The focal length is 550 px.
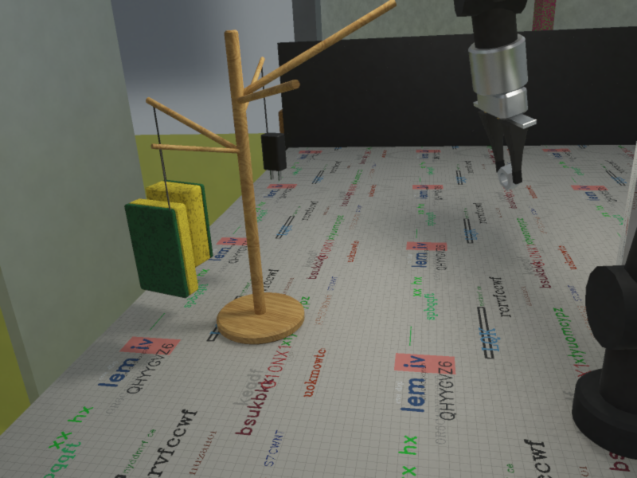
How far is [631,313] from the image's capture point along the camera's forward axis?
42.7cm

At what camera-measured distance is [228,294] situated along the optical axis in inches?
31.18

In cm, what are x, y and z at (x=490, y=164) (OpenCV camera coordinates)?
(42.5, -18.4, 135.7)

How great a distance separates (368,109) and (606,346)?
1192 mm

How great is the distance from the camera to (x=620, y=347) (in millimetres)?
447

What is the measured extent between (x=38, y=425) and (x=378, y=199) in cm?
77.3

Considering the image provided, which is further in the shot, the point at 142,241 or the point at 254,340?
the point at 254,340

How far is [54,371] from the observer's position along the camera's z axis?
4.760 feet

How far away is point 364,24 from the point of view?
59.8 cm

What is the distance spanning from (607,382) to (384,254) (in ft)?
1.461

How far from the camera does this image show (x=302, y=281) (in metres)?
0.817

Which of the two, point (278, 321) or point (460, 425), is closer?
point (460, 425)

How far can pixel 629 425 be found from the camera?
46.2 cm

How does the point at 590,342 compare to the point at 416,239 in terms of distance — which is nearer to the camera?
the point at 590,342

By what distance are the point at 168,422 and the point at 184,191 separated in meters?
0.261

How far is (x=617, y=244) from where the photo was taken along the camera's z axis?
2.888ft

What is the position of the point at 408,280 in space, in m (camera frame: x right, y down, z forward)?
(0.132, 0.061, 0.802)
